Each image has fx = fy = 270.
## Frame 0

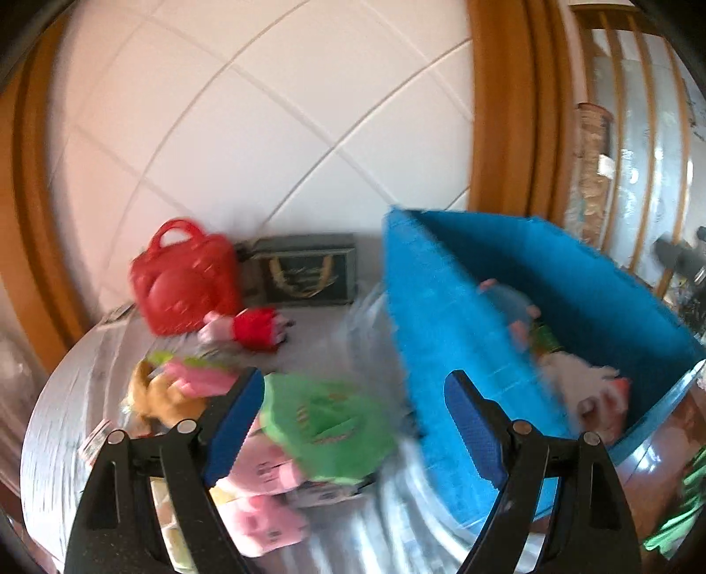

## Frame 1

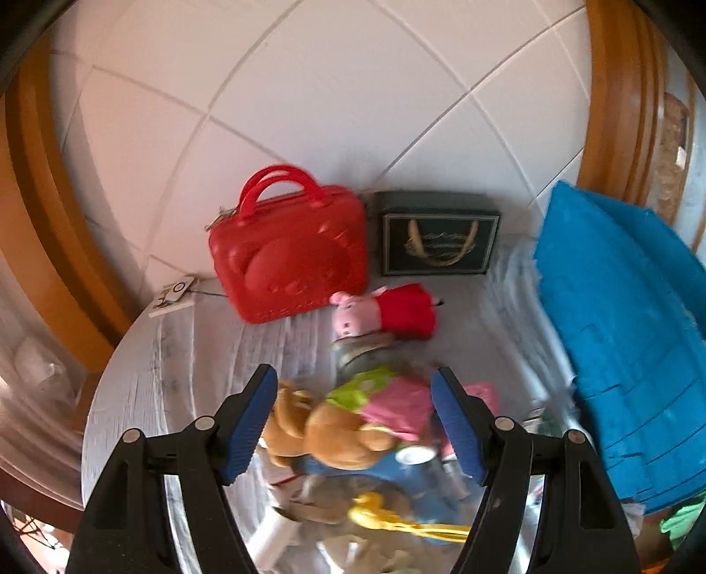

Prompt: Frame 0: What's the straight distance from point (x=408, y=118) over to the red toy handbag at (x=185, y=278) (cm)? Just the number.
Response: 74.6

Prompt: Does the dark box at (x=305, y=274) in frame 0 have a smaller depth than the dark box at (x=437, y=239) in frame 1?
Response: Nope

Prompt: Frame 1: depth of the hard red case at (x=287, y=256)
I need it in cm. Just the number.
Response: 43.4

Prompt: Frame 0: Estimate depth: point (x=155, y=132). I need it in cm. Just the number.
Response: 49.9

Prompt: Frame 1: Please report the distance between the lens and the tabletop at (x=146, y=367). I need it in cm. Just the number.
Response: 47.0

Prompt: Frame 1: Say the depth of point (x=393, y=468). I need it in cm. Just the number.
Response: 33.4

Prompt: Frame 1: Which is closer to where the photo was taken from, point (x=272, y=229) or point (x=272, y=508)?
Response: point (x=272, y=508)

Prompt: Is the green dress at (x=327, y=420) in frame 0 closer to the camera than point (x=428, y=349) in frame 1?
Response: Yep

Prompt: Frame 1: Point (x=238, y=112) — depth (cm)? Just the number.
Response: 41.9

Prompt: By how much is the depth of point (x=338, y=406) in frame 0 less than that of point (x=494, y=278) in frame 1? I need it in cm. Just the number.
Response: 21.3

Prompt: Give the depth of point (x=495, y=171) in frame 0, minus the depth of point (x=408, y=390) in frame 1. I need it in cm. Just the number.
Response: 39.0

